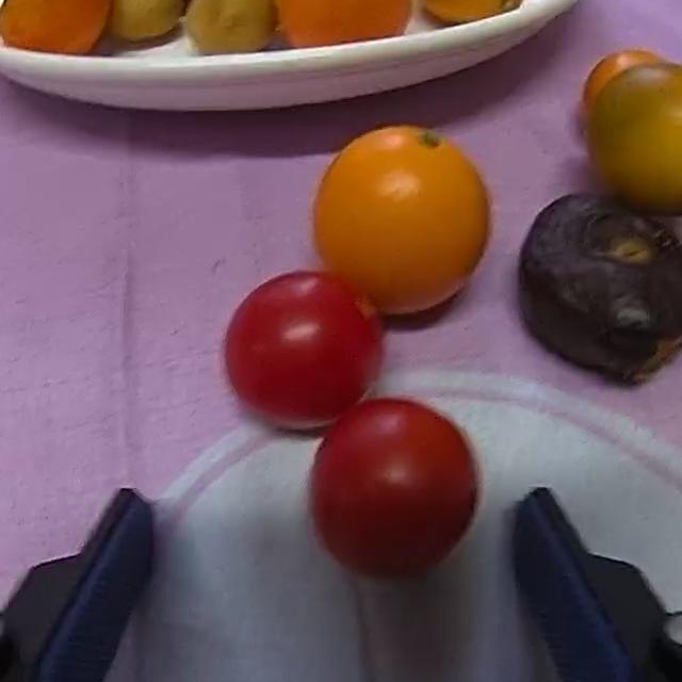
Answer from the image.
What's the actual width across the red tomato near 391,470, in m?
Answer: 0.028 m
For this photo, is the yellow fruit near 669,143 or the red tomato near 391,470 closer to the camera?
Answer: the red tomato
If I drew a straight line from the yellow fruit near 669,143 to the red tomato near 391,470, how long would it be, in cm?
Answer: 9.3 cm
